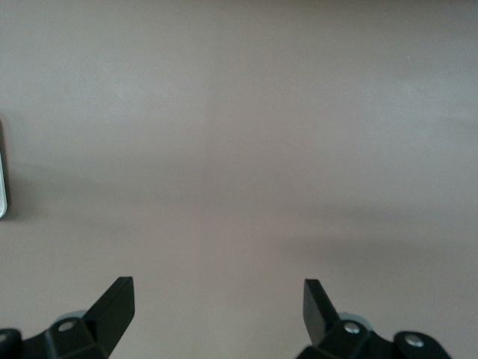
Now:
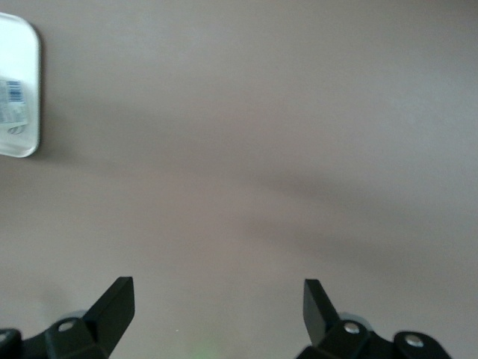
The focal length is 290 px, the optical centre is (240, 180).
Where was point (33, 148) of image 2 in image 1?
[3, 211]
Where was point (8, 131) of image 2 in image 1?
out of view
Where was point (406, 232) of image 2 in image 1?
[348, 220]
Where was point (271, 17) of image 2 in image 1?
[176, 62]
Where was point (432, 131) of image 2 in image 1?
[340, 124]
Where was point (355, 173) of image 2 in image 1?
[284, 176]
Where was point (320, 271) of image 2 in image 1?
[279, 273]
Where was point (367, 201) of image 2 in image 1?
[302, 198]
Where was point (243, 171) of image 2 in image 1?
[185, 194]
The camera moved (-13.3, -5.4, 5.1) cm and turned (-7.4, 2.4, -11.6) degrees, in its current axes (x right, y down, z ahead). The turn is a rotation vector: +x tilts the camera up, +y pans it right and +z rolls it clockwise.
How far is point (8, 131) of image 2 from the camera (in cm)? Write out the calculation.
Same point in image 1: out of view, so can't triangulate
Estimated depth ≈ 48.5 cm
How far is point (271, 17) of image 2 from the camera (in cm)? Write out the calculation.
Same point in image 1: (176, 62)
Lens distortion: small
Without the rotation = (176, 62) rotated by (7.4, -2.4, 11.6) degrees = (189, 2)
Parallax in x = 189 - 271 = -82 px
Pixels from centre = 189 - 240 = -51 px
Depth = (focal length · move right - pixels from centre · move ahead) / parallax = (290 · (-13.3) - (-51) · 5.1) / (-82) = (-3857 - (-260.1)) / (-82) = -3596.9 / (-82) = 43.9 cm
